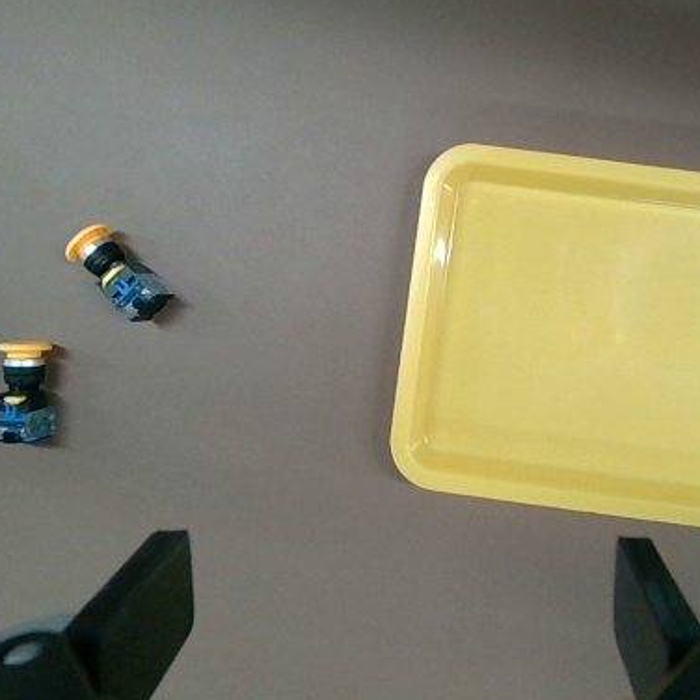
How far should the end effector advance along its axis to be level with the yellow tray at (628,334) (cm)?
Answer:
About 40.3 cm, forward only.
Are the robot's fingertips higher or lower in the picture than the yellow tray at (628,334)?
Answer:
In the picture, the robot's fingertips appear lower than the yellow tray at (628,334).
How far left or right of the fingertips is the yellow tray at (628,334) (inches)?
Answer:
My estimate is 5.9 in right.
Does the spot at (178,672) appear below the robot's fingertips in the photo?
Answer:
Yes.
